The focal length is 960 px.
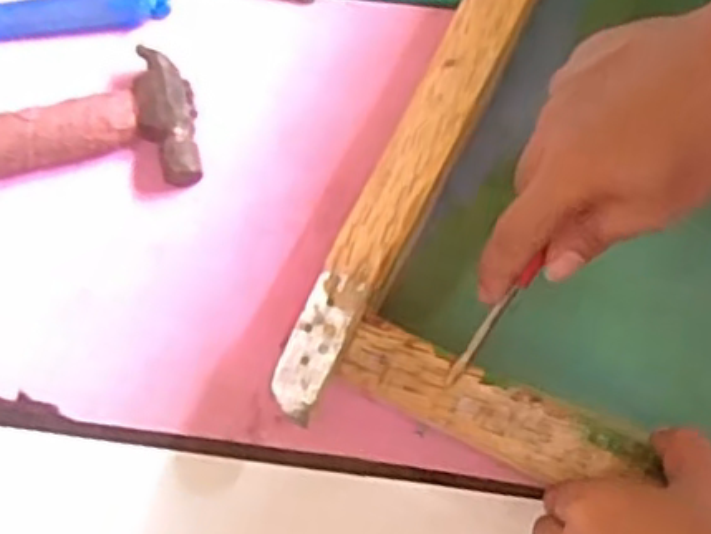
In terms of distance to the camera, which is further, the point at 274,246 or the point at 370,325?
the point at 274,246

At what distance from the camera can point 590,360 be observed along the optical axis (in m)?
0.511

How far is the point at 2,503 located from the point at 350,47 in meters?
0.317

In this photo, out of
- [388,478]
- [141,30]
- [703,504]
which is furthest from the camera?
[141,30]

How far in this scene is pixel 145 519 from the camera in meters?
0.504

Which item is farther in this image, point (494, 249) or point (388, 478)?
point (388, 478)

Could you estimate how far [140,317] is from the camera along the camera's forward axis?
0.536 metres

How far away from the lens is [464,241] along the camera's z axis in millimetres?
536

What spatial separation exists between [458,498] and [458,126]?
0.195 metres

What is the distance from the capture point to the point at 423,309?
529mm

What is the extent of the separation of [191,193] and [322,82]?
100mm

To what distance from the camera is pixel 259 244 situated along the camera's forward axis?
0.546 metres

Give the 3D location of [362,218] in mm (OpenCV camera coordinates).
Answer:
(4, -25, 500)

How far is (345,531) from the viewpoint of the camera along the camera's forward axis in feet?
1.629

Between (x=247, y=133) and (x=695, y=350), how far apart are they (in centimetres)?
28.1

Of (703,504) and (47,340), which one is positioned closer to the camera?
(703,504)

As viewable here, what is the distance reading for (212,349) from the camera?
52.7cm

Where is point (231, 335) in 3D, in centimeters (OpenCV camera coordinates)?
(-6.7, 3.8, 52.8)

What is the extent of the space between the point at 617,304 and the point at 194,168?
0.805ft

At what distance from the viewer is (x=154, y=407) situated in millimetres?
518

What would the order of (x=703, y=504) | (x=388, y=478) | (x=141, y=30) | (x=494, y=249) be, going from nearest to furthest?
(x=703, y=504)
(x=494, y=249)
(x=388, y=478)
(x=141, y=30)

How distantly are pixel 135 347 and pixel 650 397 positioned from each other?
0.920 ft

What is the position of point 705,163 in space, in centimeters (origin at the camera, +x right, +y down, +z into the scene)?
(14.9, -4.4, 40.4)
